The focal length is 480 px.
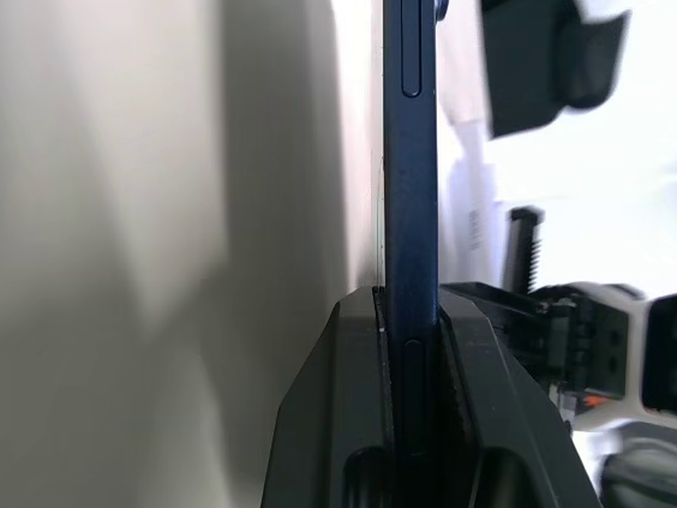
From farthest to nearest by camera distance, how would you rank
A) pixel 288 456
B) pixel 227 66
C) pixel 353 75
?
pixel 353 75 > pixel 227 66 > pixel 288 456

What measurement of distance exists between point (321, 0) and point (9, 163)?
11.8 centimetres

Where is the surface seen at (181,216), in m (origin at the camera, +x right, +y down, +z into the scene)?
(-0.029, -0.007, 0.089)

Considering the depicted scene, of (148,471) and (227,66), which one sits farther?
(227,66)

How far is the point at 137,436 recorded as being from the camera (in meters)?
0.07

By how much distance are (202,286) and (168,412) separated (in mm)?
23

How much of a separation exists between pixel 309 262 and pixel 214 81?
2.01 inches

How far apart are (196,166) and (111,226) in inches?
0.93

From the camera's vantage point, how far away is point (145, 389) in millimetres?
77

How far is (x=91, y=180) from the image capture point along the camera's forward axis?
74 mm

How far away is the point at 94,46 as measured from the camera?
0.08 m

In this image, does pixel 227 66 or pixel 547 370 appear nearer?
pixel 227 66

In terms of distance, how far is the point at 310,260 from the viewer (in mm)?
130

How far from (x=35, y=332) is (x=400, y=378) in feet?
0.17

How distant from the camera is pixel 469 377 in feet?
0.21

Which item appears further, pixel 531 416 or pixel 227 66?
pixel 227 66

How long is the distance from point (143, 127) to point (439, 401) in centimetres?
6.8

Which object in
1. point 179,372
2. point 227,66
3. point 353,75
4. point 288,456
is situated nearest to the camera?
point 288,456

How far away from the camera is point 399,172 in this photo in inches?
3.12

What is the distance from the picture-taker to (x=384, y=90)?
3.23 inches

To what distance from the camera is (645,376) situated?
0.16 meters

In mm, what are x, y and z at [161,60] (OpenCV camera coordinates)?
(-33, -36, 89)

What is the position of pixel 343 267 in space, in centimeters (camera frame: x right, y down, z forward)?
(0.2, 0.4, 15.0)
